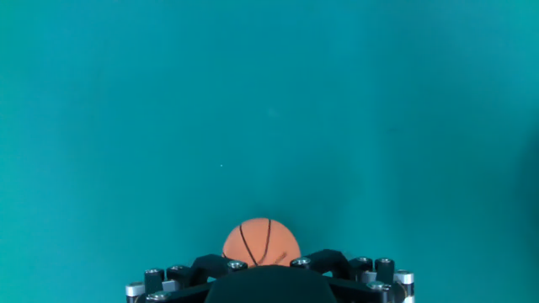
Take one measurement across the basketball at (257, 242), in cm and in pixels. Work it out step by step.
True size ≈ 5.2 cm
Endpoints: (225, 243), (295, 241)
Apparent size = √((295 − 225)² + (243 − 241)²) = 70 px
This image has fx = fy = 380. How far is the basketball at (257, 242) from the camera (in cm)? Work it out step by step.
Depth = focal length × true size / apparent size = 380 × 5.2 / 70 = 28.2 cm
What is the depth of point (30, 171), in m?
0.315
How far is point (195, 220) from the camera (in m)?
0.319
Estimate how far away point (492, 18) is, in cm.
30.9
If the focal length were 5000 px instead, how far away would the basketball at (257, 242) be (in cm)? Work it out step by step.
Depth = focal length × true size / apparent size = 5000 × 5.2 / 70 = 371.4 cm
